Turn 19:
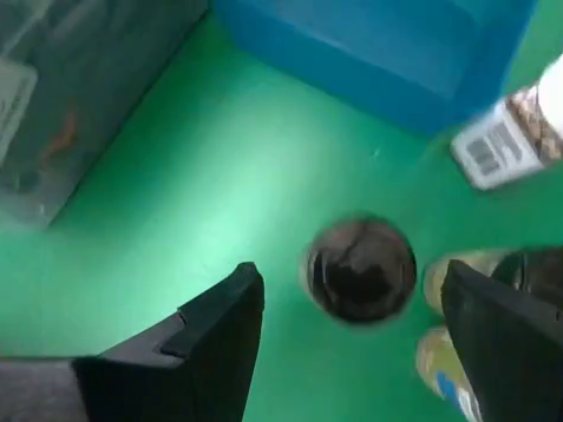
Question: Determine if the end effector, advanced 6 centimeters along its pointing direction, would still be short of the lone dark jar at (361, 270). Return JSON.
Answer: {"value": false}

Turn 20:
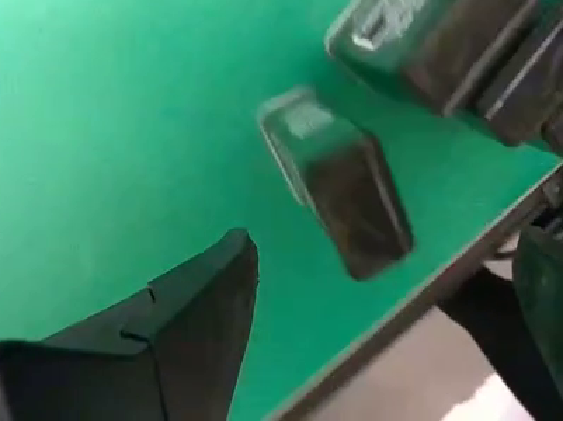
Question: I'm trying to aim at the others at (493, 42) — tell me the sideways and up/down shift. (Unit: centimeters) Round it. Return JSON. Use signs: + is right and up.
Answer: {"right_cm": 4, "up_cm": 4}

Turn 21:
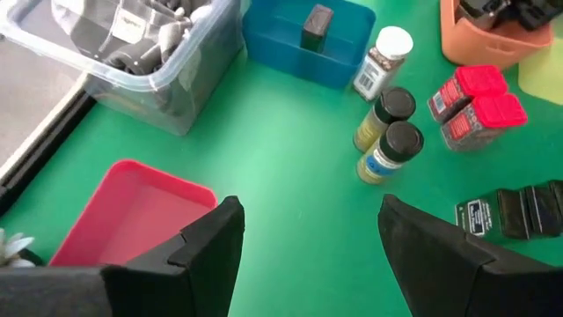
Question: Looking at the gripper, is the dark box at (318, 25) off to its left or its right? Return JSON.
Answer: {"value": "right"}

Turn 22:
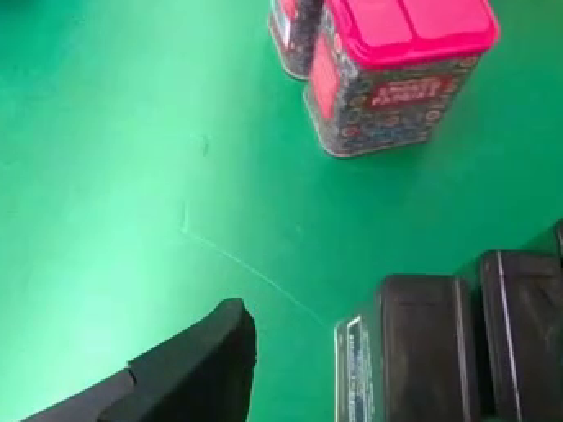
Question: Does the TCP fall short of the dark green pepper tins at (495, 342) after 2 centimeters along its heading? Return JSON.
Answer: {"value": true}

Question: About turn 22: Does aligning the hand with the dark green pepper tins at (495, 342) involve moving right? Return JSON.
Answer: {"value": true}

